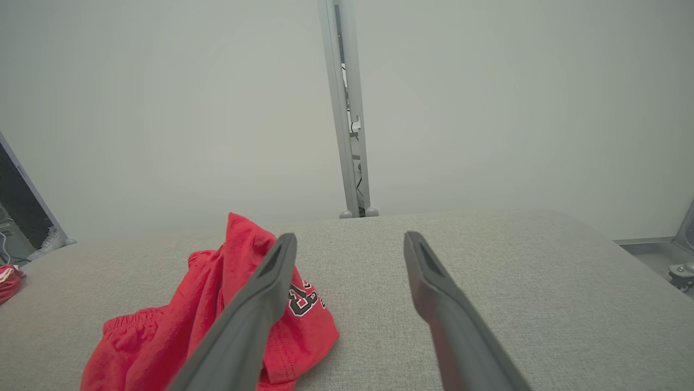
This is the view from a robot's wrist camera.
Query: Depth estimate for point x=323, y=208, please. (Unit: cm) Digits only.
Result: 79.9
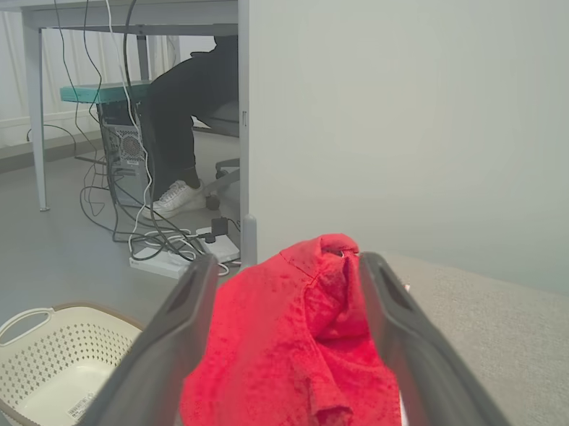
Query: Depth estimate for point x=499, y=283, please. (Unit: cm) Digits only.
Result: 44.9
